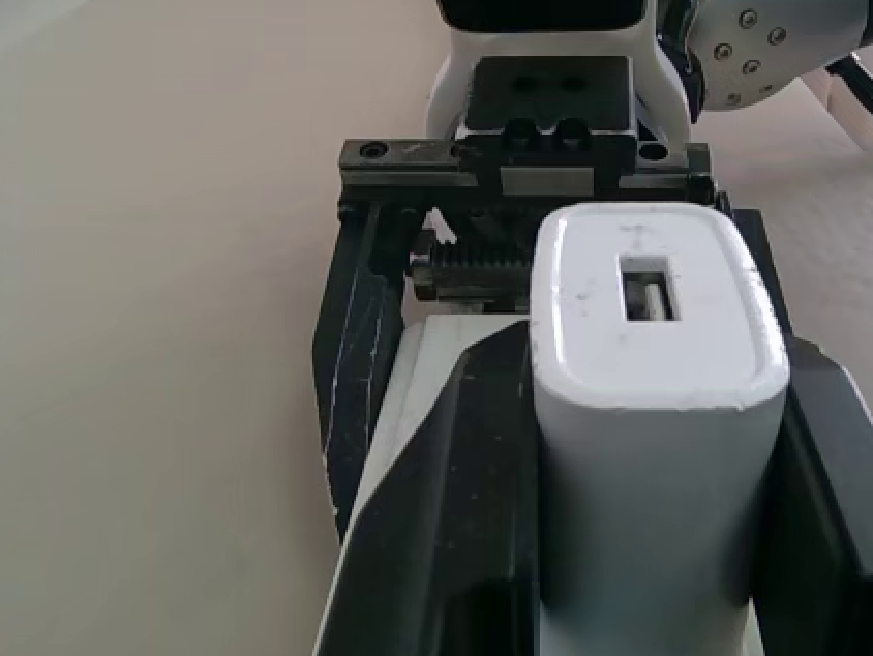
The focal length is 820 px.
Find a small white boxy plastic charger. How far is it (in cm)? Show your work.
Pixel: (650, 450)
Opposite edges: (543, 465), (766, 465)
Size in pixels = 766 − 543 = 223 px
Real size ≈ 1.9 cm
Distance from the camera = focal length × real size ÷ size in pixels = 820 × 1.9 ÷ 223 = 7.0 cm
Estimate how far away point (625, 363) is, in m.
0.07
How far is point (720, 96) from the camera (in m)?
0.25
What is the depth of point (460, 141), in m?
0.16
